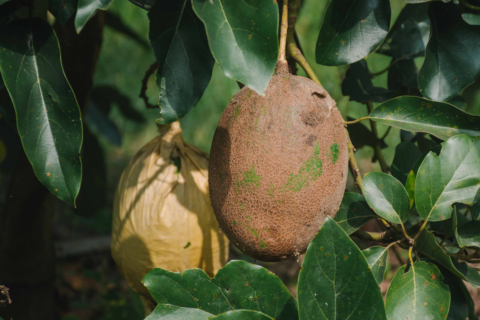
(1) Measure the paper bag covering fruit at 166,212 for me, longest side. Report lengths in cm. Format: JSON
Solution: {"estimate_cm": 19.7}
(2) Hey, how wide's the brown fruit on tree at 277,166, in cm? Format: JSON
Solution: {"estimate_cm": 10.7}
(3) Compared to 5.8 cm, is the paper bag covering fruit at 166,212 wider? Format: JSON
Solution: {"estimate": true}
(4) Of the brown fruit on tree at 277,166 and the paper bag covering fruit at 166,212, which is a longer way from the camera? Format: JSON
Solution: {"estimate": "paper bag covering fruit"}
